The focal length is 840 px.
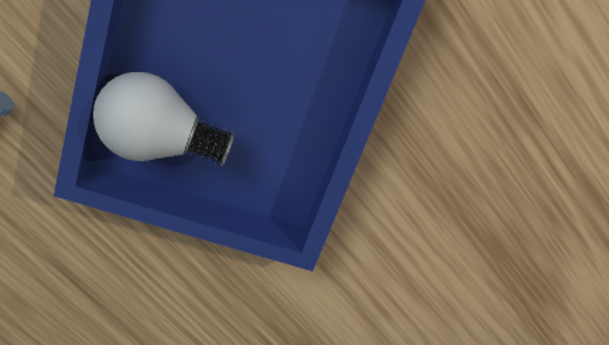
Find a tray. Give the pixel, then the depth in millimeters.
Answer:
(239,58), 348 millimeters

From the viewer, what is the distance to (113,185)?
14.54 inches

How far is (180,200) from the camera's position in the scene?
0.376m

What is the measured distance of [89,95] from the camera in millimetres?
338

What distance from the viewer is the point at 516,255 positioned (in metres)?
0.393

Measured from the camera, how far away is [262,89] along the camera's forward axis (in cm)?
35.5

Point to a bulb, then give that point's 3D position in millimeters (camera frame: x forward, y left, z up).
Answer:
(153,122), at (329, 58, 19)

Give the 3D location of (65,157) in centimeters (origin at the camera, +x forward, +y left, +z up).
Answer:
(35.3, 9.9, 0.6)

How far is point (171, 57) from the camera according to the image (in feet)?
1.147

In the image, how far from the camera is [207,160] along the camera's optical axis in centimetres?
37.3

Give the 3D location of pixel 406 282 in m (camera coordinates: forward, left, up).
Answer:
(0.405, -0.050, -0.053)

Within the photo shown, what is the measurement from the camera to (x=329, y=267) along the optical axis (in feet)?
1.322
